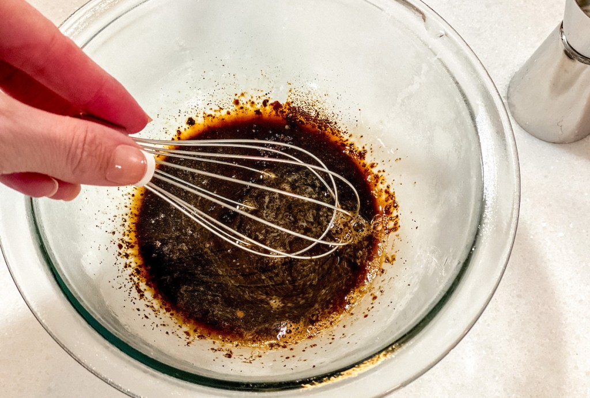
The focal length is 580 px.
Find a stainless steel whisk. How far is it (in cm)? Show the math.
Location: (241, 207)
Endpoints: (134, 139), (358, 220)
Span in pixels = sqrt((358 - 134)**2 + (220 - 139)**2) = 238 px
True span ~ 10.0 cm
Depth = focal length * true span / span in pixels = 580 * 10.0 / 238 = 24.4 cm
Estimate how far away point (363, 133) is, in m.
0.265
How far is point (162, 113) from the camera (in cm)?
27.0
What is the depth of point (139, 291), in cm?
23.6
